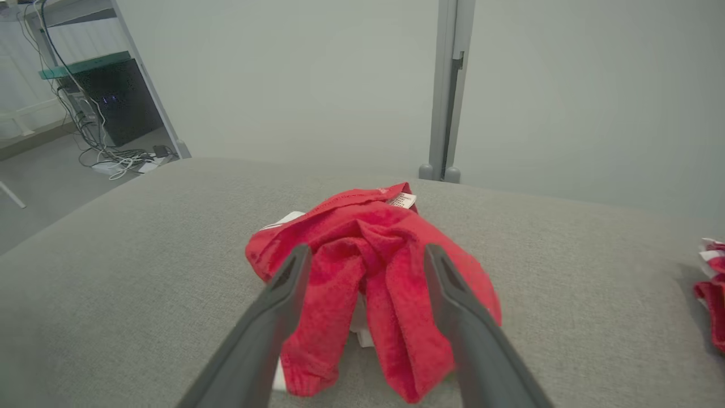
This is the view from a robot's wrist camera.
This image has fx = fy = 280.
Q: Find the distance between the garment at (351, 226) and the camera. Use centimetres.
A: About 17.3 cm
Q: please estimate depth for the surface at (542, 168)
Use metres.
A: About 0.649 m
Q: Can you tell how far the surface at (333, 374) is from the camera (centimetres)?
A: About 17.6 cm
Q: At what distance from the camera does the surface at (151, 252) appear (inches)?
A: About 13.6 in
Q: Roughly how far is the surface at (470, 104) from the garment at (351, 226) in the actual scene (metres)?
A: About 0.594 m
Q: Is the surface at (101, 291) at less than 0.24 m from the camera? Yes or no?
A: No
